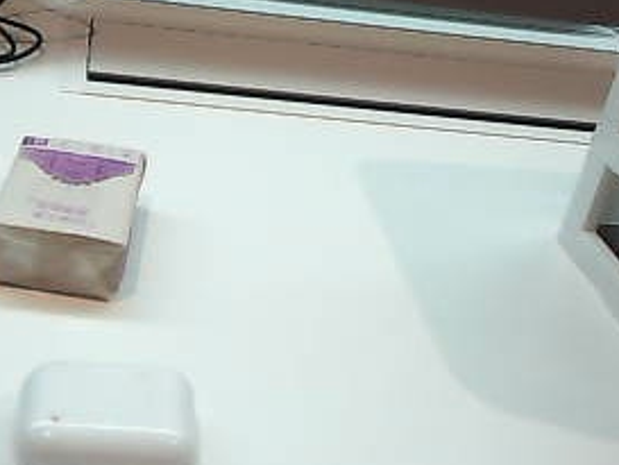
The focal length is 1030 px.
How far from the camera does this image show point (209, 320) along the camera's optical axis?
1.294 ft

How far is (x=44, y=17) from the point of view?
24.22 inches

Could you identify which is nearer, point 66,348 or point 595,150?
point 66,348

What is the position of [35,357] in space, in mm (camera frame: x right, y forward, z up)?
(-96, 358, -44)

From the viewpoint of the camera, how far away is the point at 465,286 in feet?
1.48

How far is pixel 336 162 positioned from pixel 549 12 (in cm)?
25.6

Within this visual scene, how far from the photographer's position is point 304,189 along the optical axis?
495 millimetres

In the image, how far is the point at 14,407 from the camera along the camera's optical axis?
0.34m

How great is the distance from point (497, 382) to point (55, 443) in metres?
0.17

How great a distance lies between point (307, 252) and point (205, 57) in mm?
206

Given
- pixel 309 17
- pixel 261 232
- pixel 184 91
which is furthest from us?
pixel 309 17

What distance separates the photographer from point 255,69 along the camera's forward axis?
0.61 m

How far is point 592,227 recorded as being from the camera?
0.48m

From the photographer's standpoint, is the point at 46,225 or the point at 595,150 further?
the point at 595,150

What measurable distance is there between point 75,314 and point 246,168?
0.15m

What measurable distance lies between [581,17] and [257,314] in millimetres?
409

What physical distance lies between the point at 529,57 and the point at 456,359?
0.35 metres

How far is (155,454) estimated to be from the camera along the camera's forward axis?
0.31 metres

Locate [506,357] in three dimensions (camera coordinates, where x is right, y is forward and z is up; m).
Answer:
(0.076, 0.414, -0.048)

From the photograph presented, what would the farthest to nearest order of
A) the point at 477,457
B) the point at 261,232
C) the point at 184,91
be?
the point at 184,91, the point at 261,232, the point at 477,457

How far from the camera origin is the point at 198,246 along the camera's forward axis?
437 mm

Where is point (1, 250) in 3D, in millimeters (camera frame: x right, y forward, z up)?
(-116, 380, -7)

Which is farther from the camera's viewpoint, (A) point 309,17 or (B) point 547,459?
(A) point 309,17
